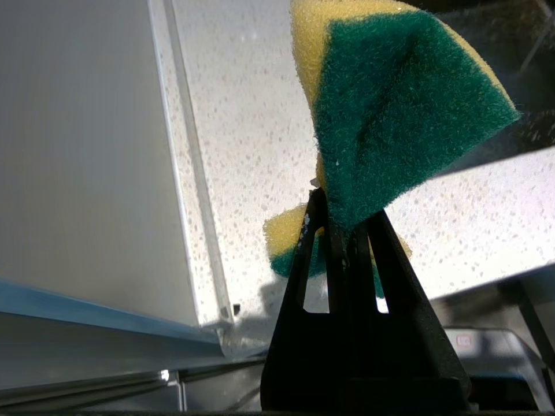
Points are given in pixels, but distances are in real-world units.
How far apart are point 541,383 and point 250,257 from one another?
0.848 m

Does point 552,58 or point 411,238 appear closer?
point 411,238

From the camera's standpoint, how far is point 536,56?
1.961ft

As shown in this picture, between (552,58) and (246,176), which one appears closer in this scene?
(246,176)

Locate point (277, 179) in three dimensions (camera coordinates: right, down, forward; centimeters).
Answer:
(0.1, -2.6, 33.9)

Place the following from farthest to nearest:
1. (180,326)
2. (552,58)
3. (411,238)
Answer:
(552,58) → (411,238) → (180,326)

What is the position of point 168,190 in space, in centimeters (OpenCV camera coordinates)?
(-7.5, -1.2, 27.0)

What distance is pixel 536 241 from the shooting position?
298mm

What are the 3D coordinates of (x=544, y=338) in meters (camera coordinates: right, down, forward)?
(0.671, 0.328, 0.878)

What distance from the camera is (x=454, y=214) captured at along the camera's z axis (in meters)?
0.313

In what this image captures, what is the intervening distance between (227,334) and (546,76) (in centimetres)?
64.4

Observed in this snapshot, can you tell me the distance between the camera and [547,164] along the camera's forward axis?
1.046ft

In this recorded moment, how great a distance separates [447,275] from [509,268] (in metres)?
0.052

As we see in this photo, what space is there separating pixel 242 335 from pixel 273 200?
4.54 inches

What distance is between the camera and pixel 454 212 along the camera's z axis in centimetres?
31.4

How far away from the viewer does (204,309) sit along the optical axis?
0.856 feet

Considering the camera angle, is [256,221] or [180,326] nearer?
[180,326]

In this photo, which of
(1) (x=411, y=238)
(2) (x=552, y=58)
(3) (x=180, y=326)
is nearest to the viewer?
(3) (x=180, y=326)

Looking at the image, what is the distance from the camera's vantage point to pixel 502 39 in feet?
2.023

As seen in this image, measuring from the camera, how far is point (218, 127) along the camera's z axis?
14.23 inches

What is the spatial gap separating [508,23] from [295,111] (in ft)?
1.729

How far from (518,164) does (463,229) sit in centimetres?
8.4

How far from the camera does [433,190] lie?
322 millimetres
